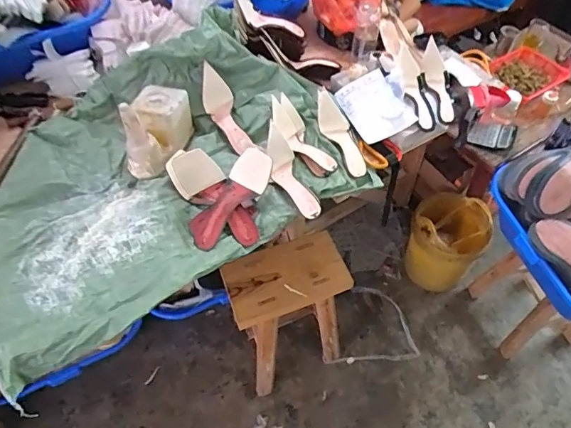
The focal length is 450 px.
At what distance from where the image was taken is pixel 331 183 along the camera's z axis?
1041 millimetres

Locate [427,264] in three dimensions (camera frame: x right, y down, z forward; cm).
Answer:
(50.4, 17.8, 154.9)

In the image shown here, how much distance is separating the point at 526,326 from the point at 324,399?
696 millimetres

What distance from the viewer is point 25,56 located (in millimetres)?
1162

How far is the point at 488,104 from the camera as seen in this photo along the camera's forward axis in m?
1.15

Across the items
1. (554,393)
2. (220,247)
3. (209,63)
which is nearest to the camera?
(220,247)

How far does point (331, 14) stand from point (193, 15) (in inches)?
16.60

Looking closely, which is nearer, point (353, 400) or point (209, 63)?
point (209, 63)

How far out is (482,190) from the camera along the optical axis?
5.207 ft

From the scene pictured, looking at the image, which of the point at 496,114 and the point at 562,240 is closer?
the point at 562,240

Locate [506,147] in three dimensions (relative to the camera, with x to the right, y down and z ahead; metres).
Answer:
(0.754, -0.227, 1.472)

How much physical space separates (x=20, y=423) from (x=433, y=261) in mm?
1378

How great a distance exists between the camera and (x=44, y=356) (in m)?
0.81

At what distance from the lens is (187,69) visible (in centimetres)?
110.9

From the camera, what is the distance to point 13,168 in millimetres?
1060

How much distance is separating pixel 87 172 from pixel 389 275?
3.701ft

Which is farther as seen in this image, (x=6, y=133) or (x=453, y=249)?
(x=453, y=249)

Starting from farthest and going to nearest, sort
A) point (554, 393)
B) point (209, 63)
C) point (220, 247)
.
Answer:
point (554, 393) → point (209, 63) → point (220, 247)

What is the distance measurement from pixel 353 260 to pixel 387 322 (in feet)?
0.99

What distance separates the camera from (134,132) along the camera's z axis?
38.61 inches

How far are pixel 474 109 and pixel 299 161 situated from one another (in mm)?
494

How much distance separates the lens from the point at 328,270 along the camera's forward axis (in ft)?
4.03

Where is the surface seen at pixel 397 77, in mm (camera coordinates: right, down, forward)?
(272, -333, 1071)
